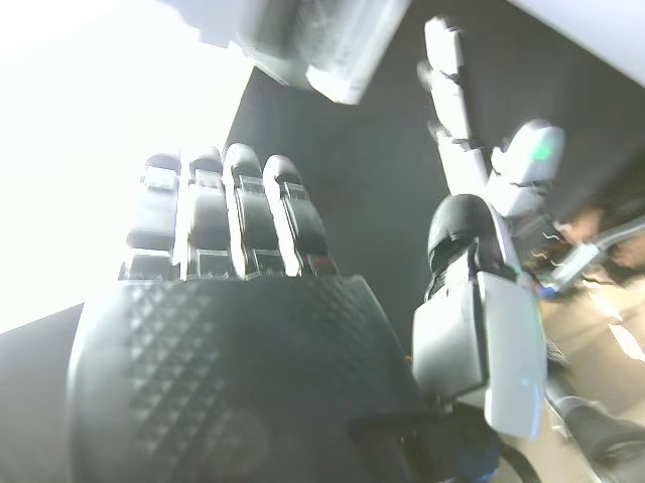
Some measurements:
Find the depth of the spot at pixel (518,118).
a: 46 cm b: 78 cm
b: 78 cm
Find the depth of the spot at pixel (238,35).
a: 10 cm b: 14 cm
b: 14 cm
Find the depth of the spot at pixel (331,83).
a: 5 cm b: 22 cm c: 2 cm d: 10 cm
b: 22 cm
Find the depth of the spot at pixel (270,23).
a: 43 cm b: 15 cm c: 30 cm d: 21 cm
b: 15 cm
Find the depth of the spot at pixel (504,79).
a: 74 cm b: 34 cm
a: 74 cm
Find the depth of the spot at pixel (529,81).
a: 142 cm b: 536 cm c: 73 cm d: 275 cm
c: 73 cm
